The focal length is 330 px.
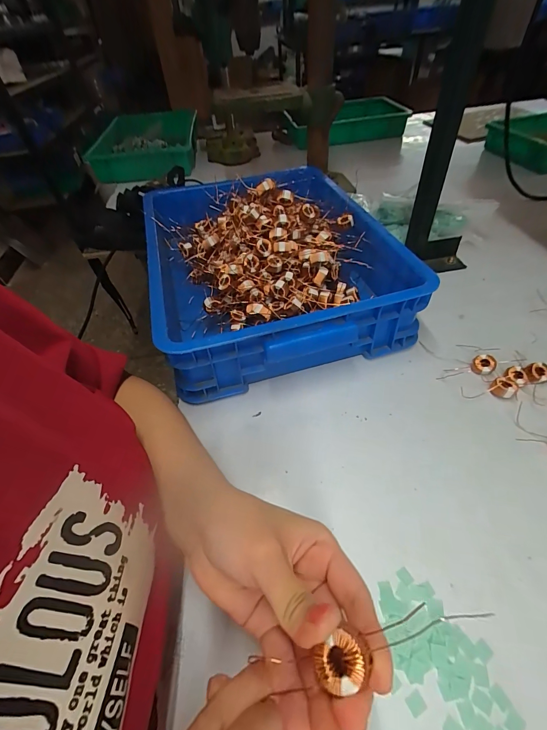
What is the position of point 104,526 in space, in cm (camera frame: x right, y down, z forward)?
(-9.3, 8.9, 18.1)

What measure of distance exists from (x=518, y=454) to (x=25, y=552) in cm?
40.7

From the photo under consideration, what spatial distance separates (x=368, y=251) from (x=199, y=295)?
258mm

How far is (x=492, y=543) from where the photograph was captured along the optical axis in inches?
11.28

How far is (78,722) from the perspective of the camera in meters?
0.14

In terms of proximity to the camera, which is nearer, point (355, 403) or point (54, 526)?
point (54, 526)

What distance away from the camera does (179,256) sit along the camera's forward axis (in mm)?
580

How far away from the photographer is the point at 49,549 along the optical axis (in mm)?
162

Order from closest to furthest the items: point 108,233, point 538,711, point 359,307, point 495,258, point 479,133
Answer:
point 538,711 < point 359,307 < point 495,258 < point 108,233 < point 479,133

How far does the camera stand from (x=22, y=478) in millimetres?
164

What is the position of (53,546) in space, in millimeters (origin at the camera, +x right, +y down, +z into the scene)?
(-109, 90, 163)

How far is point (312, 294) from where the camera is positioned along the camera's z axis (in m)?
0.44

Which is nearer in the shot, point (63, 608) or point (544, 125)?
point (63, 608)

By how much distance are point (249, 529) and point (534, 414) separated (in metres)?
0.35

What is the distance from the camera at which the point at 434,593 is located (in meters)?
0.27

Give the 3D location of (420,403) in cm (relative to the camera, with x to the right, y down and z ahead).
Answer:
(17.1, 4.5, 38.3)

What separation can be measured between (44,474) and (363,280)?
44.8 cm

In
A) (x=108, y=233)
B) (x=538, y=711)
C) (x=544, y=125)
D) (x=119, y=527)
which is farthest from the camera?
(x=544, y=125)

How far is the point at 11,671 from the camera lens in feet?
0.46

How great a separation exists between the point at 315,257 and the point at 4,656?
1.402ft

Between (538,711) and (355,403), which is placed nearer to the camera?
(538,711)

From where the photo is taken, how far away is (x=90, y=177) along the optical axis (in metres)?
2.34

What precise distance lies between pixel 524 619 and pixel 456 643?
2.34 inches
